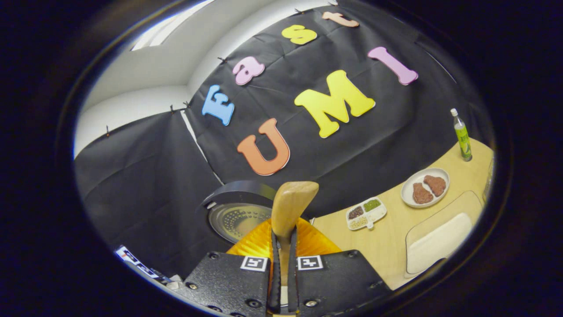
1. What is the range offset of the point at (293, 78) behind the point at (231, 218)? I need it in mm.
408
2. distance camera the point at (166, 156)
I need it in mm.
732
3. Give me the depth of the point at (382, 145). I need it in mm.
541
4. how far away is the point at (345, 151) from the camera in this shot
I need it in mm.
627
5. At what distance from the camera does the point at (297, 197) appear? I need it in mm.
91
6. I'd like the distance from the camera to the point at (302, 177). I need it in mm.
729
7. What is the Euclidean distance between the point at (302, 177) and the point at (345, 151)? I need it in mm.
271
